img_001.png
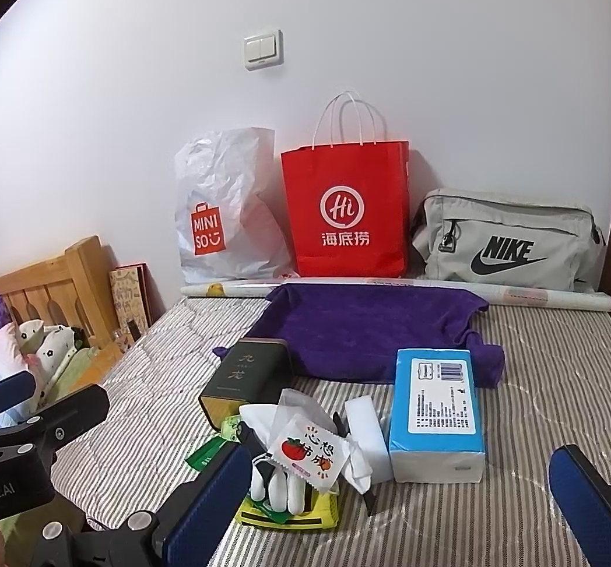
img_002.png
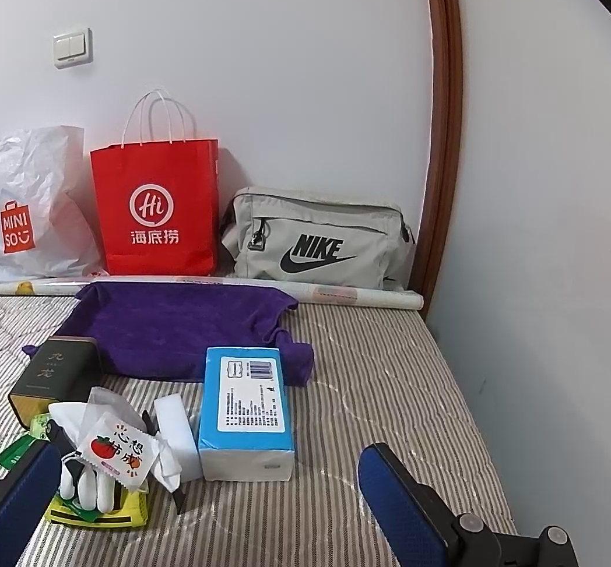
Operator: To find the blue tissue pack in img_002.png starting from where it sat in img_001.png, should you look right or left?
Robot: left
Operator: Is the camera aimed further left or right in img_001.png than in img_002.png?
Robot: left
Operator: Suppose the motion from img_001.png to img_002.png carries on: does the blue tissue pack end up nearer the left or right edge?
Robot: left
